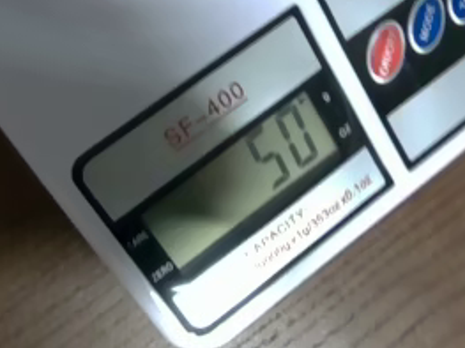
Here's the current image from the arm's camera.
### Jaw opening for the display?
My estimate is 17 mm.

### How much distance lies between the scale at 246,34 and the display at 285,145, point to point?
~29 mm

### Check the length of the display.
It measures roughly 51 mm.

